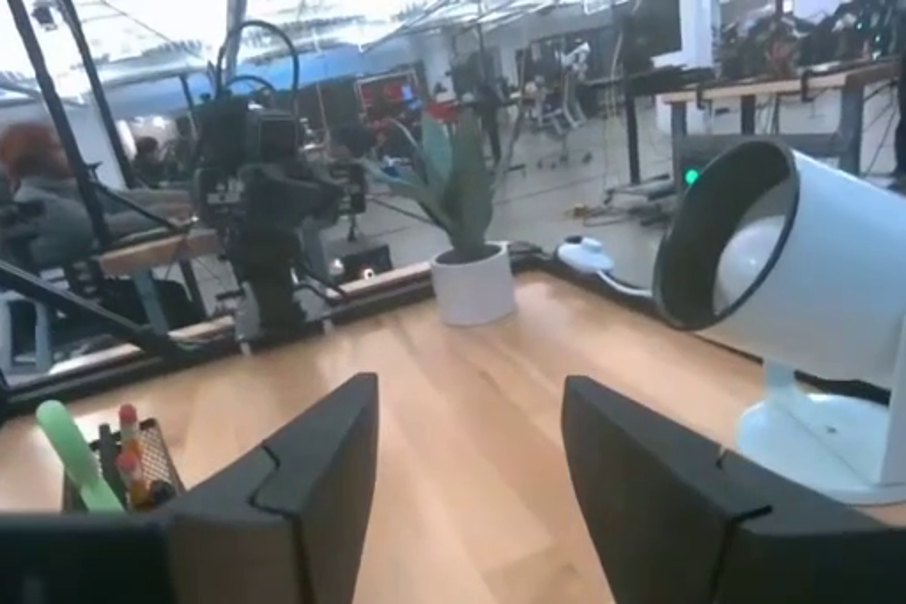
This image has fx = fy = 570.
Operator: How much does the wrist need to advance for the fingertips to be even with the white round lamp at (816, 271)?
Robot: 15.4 cm
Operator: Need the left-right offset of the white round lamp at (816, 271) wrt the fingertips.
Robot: 17.2 cm right
